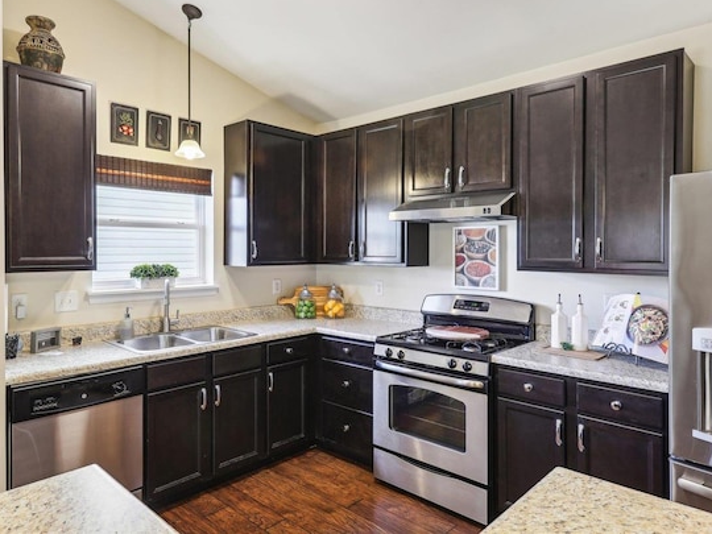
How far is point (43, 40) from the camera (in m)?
2.498
